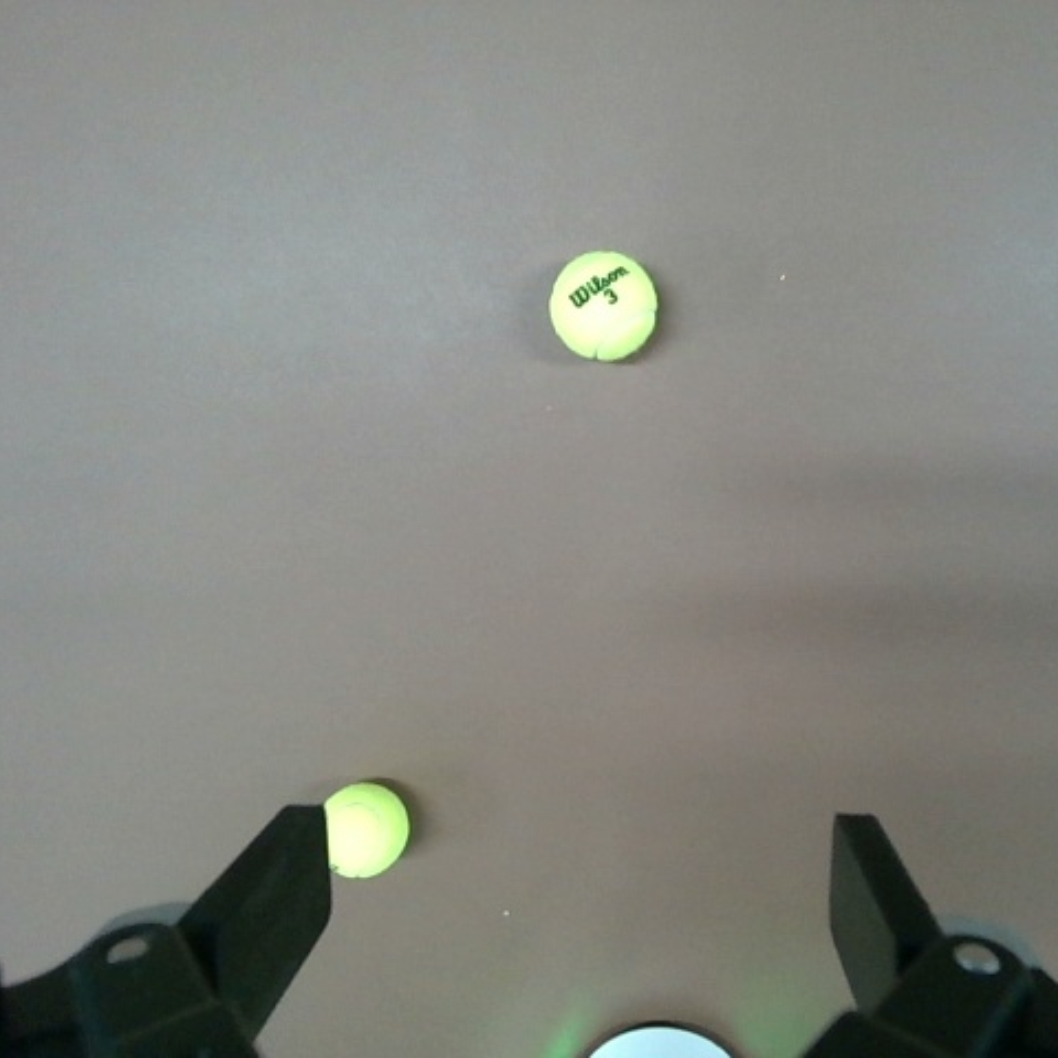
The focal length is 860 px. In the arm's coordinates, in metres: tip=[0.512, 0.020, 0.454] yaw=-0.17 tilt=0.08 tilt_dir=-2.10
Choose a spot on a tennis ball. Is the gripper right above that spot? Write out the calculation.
Tennis ball: pixel (600, 298)
Spot straight below the gripper: (638, 522)
Error right in the image ≈ -0.019 m
Error up in the image ≈ 0.150 m
Image right, in the arm's axes = (cos(yaw), sin(yaw)) = (cos(-0.17), sin(-0.17)) = (0.986, -0.169)
Image up, in the arm's axes = (-sin(yaw), cos(yaw)) = (0.169, 0.986)
Move = error right × image right + error up × image up = -0.019 × (0.986, -0.169) + 0.150 × (0.169, 0.986) = (0.007, 0.151) m
Goal = tip + move = (0.512, 0.020) + (0.007, 0.151) = (0.519, 0.171) m
Distance to move = √(0.007² + 0.151²) = 0.151 m
Lined up (within 0.02 m)? 0.151 ≥ 0.02, so no
